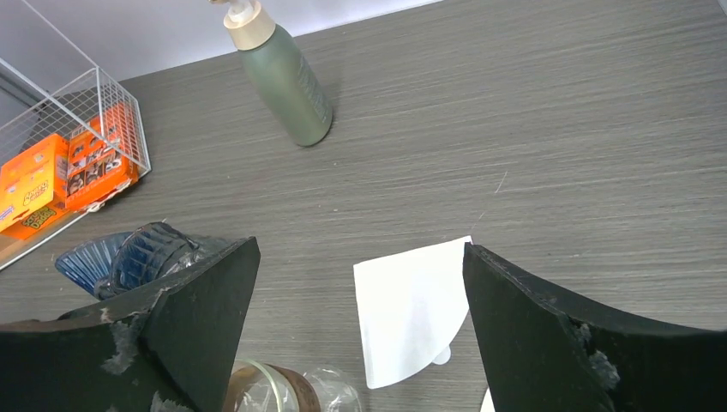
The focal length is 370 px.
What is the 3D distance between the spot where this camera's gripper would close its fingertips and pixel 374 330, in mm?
216

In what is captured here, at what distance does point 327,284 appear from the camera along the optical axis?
37.9cm

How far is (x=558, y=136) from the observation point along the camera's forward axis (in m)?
0.38

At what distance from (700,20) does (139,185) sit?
2.391 feet

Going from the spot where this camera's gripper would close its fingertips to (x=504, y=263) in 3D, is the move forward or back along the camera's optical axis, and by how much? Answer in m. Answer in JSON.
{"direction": "back", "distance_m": 0.032}

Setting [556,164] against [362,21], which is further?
[362,21]

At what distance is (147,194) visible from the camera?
1.749 feet

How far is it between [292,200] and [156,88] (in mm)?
420

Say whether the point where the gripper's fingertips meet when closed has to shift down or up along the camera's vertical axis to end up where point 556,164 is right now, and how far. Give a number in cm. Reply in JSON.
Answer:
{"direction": "up", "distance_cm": 5.9}

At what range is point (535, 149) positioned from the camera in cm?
37.8

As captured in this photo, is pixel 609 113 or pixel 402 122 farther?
pixel 402 122

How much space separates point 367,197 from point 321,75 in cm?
22.8

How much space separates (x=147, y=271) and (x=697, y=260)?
501mm

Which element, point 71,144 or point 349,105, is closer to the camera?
point 349,105

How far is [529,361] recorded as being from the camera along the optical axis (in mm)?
90

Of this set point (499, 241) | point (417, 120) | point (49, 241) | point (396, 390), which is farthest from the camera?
point (49, 241)

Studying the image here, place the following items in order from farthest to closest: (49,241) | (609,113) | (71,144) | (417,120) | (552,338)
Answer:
1. (71,144)
2. (49,241)
3. (417,120)
4. (609,113)
5. (552,338)

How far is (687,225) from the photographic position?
0.30m

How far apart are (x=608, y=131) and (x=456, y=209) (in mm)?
166

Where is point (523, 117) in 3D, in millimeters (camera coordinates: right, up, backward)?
(171, 97, -400)

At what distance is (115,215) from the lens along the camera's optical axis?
0.54 meters

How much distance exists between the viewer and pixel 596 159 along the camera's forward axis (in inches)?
13.90

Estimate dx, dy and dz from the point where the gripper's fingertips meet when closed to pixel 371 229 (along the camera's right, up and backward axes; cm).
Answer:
(0.9, -0.7, -24.4)

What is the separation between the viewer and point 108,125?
1.899 ft

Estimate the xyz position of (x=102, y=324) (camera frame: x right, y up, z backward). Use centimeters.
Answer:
(-4.6, -2.1, -6.4)

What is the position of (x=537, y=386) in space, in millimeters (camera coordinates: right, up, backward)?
(40, -42, -86)

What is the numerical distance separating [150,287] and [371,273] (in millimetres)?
285
